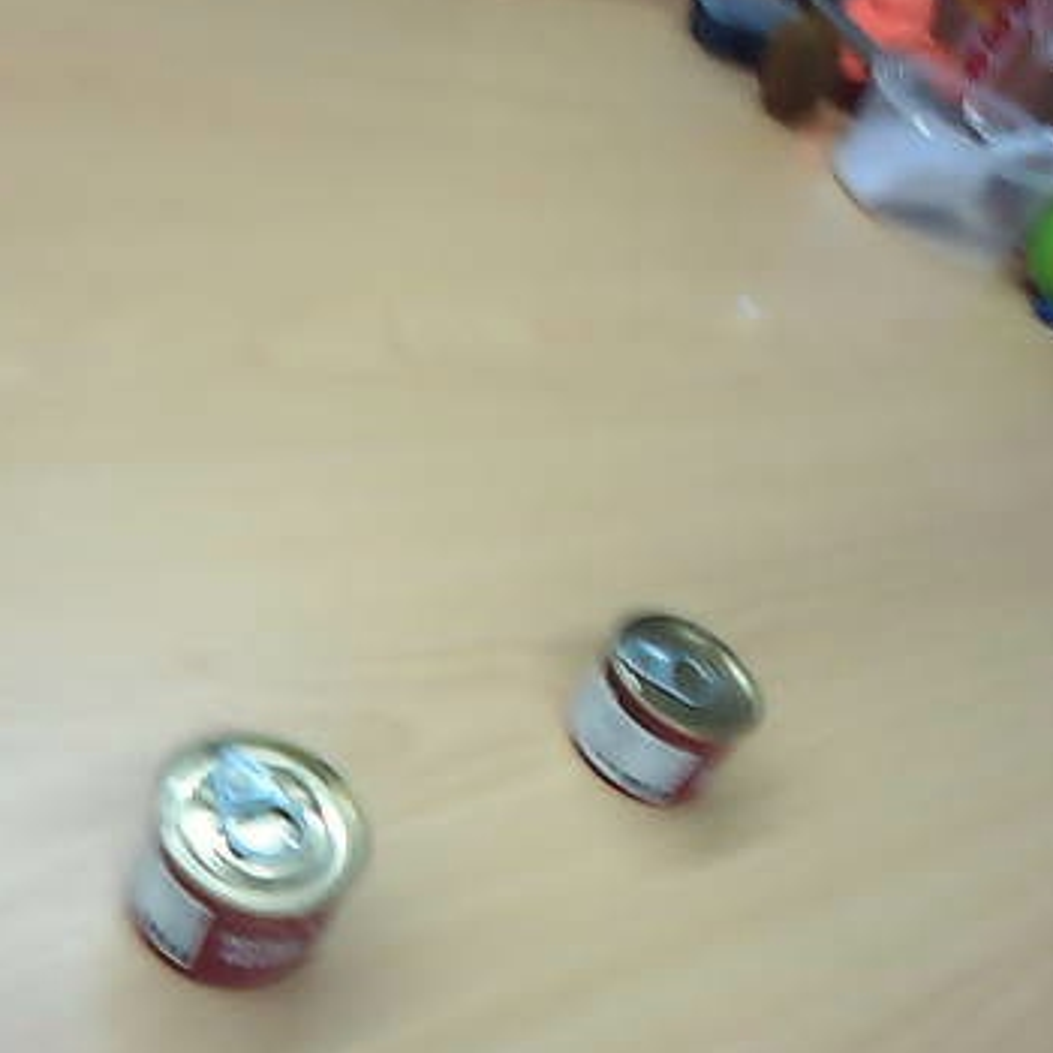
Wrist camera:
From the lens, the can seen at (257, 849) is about 33 centimetres away.
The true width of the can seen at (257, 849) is 5 centimetres.
